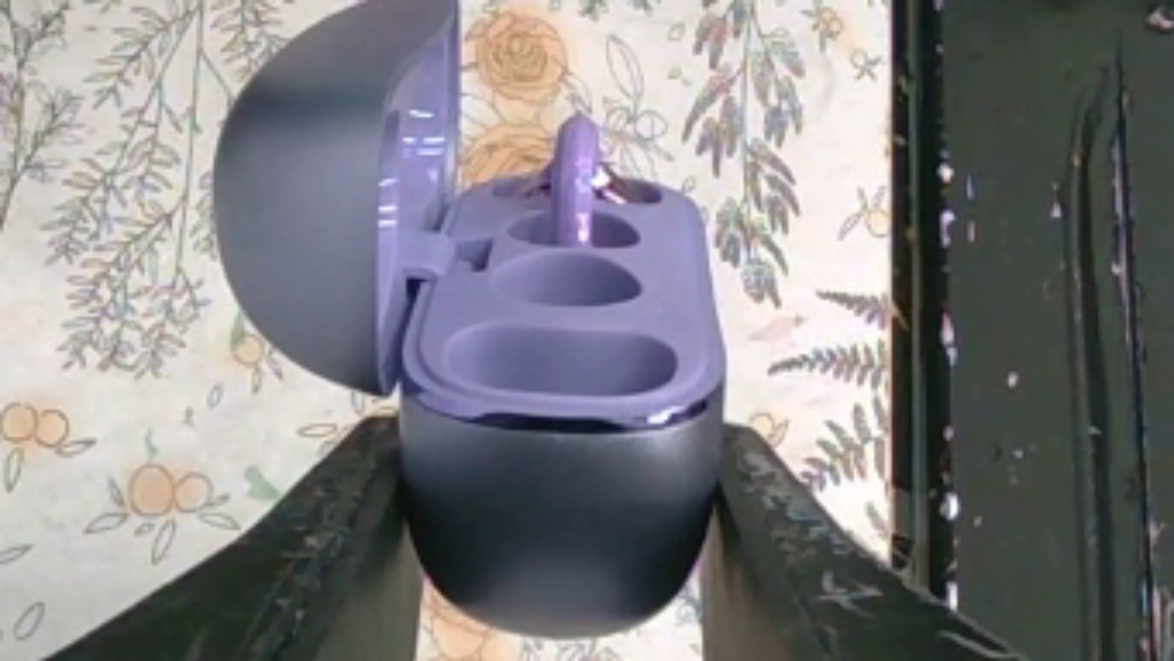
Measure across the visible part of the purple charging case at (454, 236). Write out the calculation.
Actual size ≈ 5.6 cm
Edges: (311, 31), (687, 570)
Apparent size = √((687 - 311)² + (570 - 31)²) = 657 px
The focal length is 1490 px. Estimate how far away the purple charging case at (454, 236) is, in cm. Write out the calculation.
Depth = focal length · actual size / apparent size = 1490 · 5.6 / 657 = 12.7 cm
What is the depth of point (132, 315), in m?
0.379
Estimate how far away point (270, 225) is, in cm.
11.7
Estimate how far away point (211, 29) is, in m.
0.406
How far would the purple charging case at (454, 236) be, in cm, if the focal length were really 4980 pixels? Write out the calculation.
Depth = focal length · actual size / apparent size = 4980 · 5.6 / 657 = 42.4 cm
